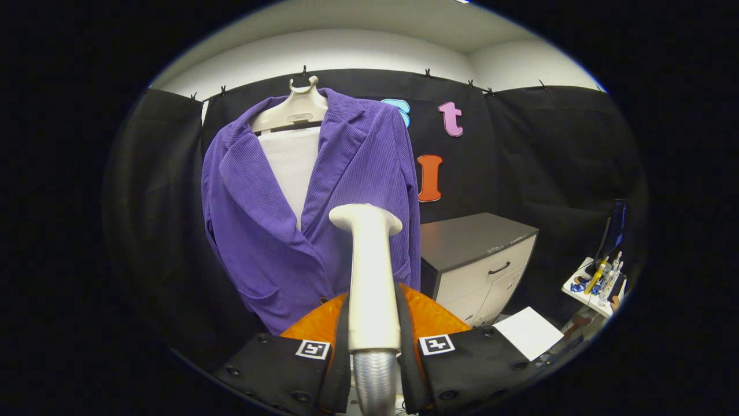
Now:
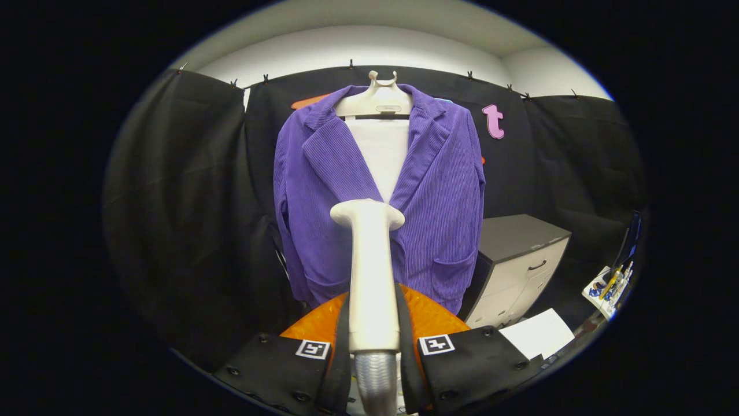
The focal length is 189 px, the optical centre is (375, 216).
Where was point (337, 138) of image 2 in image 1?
[247, 155]
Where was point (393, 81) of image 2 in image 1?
[311, 87]
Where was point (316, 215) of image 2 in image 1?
[237, 232]
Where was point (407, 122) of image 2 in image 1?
[318, 129]
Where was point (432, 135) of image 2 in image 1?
[345, 139]
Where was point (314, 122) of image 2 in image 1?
[228, 141]
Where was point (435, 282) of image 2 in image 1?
hidden
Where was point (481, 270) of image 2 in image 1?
[428, 280]
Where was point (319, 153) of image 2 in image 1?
[231, 172]
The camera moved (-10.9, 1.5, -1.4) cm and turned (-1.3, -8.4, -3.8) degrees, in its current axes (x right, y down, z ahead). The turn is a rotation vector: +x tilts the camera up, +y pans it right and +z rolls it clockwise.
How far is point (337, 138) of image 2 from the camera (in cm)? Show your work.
Match in image 1: (247, 155)
Lens distortion: too large to triangulate
Depth: about 30.7 cm
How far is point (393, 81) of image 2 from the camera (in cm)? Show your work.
Match in image 1: (311, 87)
Lens distortion: too large to triangulate
Depth: about 31.4 cm
